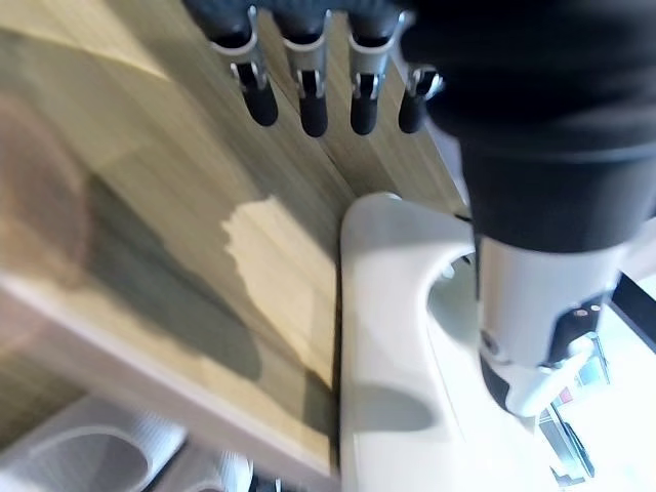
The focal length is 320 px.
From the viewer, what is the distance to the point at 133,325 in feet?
0.323

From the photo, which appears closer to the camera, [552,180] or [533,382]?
[552,180]

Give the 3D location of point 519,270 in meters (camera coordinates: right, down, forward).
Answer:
(0.047, 0.002, 0.082)

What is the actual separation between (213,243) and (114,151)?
1.89 inches

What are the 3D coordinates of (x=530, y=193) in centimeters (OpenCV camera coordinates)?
(4.0, -1.5, 6.7)

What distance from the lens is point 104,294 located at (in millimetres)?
94

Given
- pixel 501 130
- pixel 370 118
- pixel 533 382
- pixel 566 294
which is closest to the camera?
pixel 501 130

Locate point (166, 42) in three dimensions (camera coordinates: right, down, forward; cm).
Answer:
(-8.7, -11.4, 16.5)

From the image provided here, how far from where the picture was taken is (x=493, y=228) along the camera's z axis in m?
0.079

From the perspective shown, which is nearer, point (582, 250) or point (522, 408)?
point (582, 250)

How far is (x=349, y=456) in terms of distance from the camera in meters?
0.142

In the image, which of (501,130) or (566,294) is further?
(566,294)

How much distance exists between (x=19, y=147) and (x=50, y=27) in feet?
0.183

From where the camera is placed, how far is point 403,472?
0.437 feet

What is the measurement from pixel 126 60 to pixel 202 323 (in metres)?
0.117

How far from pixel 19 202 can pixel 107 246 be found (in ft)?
0.075

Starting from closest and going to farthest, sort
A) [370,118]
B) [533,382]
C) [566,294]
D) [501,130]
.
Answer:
[501,130] → [566,294] → [533,382] → [370,118]

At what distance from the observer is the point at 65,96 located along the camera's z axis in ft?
0.348

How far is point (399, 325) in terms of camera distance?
0.585 feet

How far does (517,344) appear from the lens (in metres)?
0.102

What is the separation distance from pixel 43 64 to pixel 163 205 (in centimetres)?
5.6

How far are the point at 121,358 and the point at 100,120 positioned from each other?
85mm

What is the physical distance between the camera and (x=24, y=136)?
90 mm
